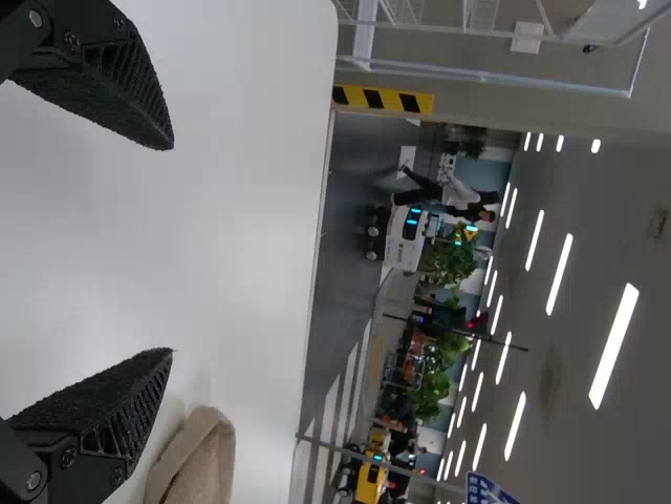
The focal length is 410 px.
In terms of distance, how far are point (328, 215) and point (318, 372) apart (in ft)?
5.550

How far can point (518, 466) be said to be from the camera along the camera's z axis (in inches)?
224.10

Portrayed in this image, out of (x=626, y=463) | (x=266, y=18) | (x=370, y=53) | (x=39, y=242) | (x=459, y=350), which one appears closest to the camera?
(x=39, y=242)

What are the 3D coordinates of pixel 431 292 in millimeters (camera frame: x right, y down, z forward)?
(2463, 1132, 10509)

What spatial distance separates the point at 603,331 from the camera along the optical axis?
4121 millimetres

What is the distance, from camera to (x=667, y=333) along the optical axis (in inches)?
119.96

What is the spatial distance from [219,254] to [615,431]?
426.1 cm

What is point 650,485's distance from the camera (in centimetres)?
288.9

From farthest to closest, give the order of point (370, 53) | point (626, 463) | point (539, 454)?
point (539, 454) > point (626, 463) > point (370, 53)

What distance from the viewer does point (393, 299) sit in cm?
810.0

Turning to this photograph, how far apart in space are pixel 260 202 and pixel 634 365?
4051mm

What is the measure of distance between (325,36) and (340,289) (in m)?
3.941

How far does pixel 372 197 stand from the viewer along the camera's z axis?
16.913ft

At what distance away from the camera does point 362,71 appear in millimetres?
2085

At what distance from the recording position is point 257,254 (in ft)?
1.528

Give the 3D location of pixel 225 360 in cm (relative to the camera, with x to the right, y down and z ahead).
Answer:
(-11.7, 12.1, 44.3)

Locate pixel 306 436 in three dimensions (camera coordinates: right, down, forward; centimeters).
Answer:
(-28.5, 190.9, 416.0)

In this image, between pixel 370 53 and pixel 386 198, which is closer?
pixel 370 53

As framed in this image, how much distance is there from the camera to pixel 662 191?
3561 millimetres

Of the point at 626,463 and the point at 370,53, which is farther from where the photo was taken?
the point at 626,463

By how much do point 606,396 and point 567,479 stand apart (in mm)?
1061

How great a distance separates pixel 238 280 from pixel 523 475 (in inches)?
251.47

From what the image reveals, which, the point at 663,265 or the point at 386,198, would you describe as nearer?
the point at 663,265
